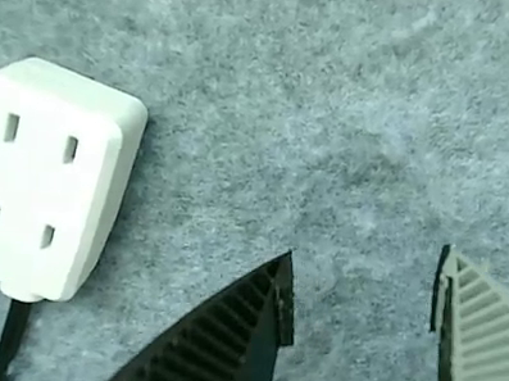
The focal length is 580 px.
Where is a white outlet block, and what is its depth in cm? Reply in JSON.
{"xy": [39, 177], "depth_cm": 12.2}
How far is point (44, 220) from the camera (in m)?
0.125
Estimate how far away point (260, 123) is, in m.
0.140
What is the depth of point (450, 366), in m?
0.094
